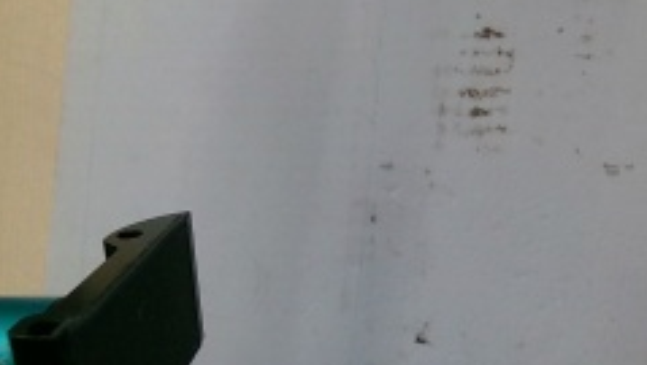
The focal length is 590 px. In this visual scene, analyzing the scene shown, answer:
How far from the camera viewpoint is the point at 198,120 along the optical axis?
1.224ft

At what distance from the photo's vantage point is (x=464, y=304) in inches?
12.93

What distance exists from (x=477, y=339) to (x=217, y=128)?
200mm

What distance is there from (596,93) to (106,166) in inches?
11.73

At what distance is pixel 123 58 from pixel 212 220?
118 millimetres

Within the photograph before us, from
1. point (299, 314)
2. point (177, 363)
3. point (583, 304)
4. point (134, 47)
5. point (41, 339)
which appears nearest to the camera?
point (41, 339)

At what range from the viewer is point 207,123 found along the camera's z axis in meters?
0.372

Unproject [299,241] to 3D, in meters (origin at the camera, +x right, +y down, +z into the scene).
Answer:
(-0.014, 0.036, 0.353)

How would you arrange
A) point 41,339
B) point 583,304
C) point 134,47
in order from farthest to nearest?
point 134,47, point 583,304, point 41,339

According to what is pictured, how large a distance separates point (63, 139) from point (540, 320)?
1.030 feet

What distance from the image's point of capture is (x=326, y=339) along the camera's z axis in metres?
0.345

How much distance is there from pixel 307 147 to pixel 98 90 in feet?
0.460

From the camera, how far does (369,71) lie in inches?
13.81

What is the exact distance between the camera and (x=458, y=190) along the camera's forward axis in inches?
13.15

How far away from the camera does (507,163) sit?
32.9cm

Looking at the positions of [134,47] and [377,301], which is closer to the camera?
[377,301]

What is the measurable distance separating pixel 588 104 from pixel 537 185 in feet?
0.175

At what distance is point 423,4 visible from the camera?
347mm

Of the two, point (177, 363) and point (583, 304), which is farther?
point (583, 304)

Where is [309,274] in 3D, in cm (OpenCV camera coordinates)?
(-0.8, 5.5, 35.0)

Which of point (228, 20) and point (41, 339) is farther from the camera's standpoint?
point (228, 20)

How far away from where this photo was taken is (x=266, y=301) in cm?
35.5

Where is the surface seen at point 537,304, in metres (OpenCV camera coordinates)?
(0.121, 0.069, 0.319)
